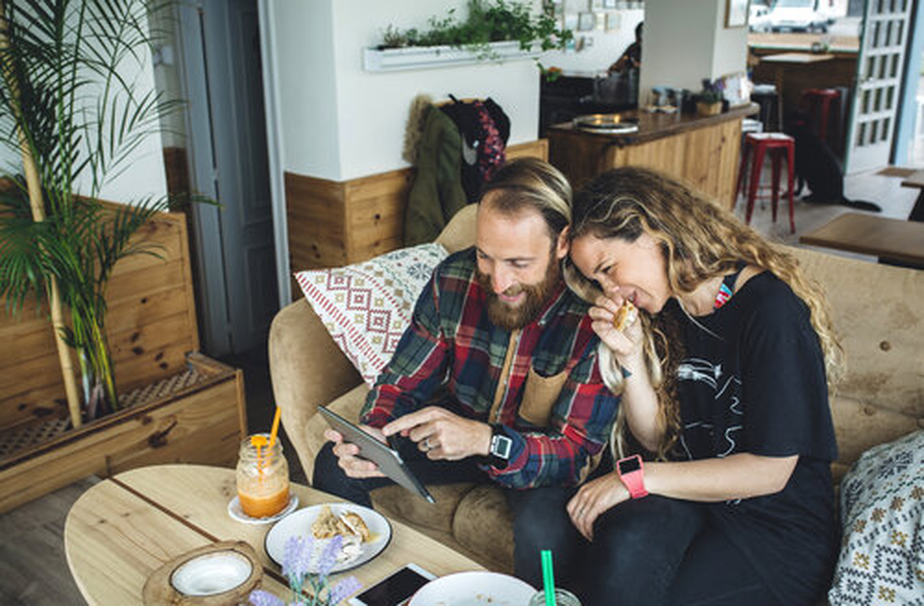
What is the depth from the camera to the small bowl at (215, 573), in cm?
132.3
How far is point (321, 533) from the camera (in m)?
1.47
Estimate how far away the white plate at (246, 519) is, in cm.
154.1
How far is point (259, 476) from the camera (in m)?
1.51
